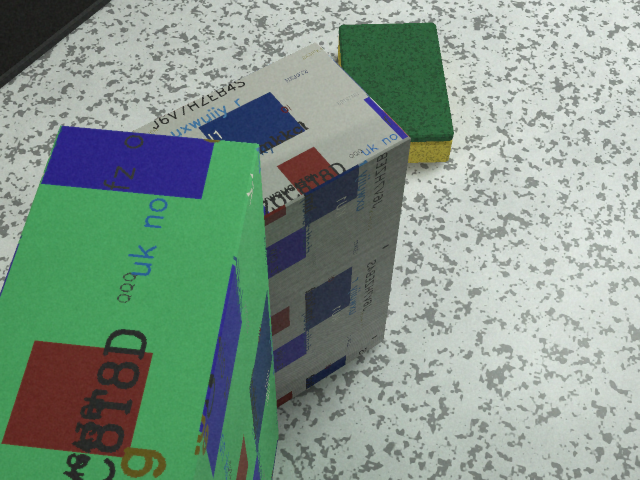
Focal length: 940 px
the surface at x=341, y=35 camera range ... 58.3 centimeters
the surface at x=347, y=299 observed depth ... 42.7 centimeters
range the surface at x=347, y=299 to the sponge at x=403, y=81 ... 18.6 centimeters
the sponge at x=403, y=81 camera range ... 56.1 centimeters
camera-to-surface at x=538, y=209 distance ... 54.1 centimeters
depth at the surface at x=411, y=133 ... 53.8 centimeters
